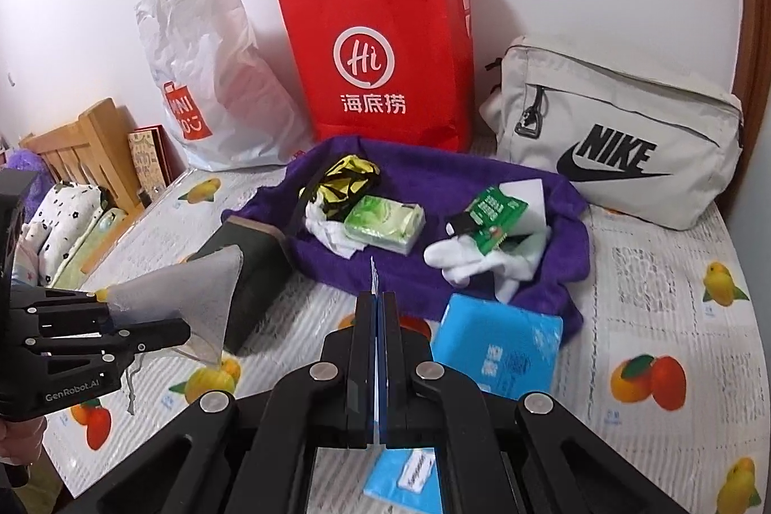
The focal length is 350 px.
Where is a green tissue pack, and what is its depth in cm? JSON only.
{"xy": [379, 222], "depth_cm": 35.9}
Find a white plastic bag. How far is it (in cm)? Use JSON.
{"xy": [232, 115], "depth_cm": 45.0}
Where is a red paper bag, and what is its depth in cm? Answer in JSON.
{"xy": [382, 36], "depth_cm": 37.8}
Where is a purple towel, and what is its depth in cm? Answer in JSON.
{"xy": [442, 181], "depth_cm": 43.5}
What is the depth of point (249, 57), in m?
0.459
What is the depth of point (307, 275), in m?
0.353
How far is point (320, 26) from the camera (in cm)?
39.9
